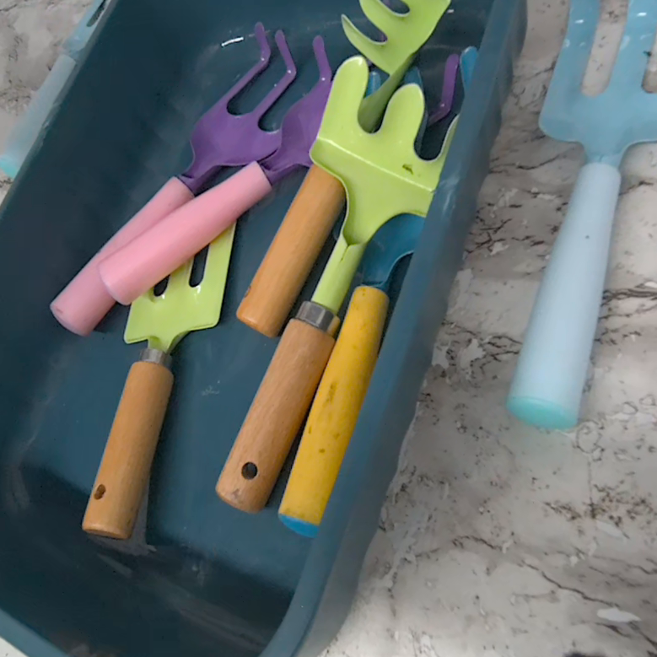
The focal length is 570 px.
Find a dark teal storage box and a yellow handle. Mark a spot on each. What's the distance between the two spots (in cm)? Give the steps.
Dark teal storage box: pixel (211, 610), depth ≈ 23.9 cm
Yellow handle: pixel (346, 378), depth ≈ 23.0 cm
Offset across the image ≈ 10.7 cm
Depth offset = 23.9 - 23.0 = 0.9 cm
Straight-line distance = sqrt(offset across the image^2 + depth offset^2) = sqrt(10.7^2 + 0.9^2) = 10.7 cm
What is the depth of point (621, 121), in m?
0.24
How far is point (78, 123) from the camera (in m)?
0.32
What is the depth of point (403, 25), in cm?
26.5
